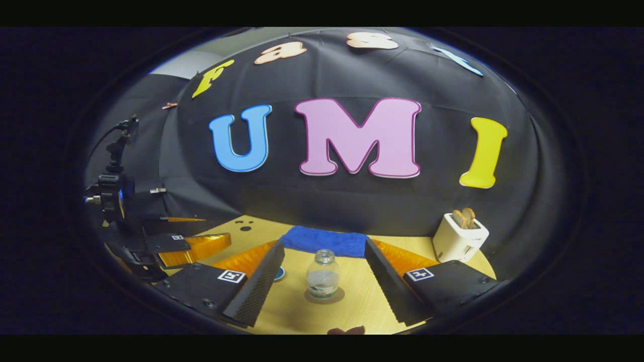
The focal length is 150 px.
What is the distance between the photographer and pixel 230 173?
57.4 cm

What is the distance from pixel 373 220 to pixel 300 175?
0.346 metres

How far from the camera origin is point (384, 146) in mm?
416

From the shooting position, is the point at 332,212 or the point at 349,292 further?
the point at 332,212

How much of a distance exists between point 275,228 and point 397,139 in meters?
0.673

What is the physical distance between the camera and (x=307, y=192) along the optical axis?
578mm

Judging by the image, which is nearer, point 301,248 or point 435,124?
point 435,124

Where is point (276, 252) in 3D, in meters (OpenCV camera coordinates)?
(-0.041, 0.061, 0.123)

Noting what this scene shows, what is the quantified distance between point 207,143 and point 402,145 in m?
0.756

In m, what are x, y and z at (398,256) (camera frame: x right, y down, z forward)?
(0.063, 0.059, 0.103)

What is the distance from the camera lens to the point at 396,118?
35.9 cm

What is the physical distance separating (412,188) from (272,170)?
0.524m

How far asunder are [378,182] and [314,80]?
1.500ft

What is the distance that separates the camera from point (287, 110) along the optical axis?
1.425 feet

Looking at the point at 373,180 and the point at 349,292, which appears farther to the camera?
the point at 373,180

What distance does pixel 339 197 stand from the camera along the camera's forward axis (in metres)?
0.555

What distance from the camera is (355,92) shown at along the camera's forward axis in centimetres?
35.1

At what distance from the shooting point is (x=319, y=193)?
56.8 centimetres

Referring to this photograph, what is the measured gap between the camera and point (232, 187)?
0.601 metres

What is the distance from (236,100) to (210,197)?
0.541 metres

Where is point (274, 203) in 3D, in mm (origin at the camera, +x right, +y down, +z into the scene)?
(-208, 51, 648)
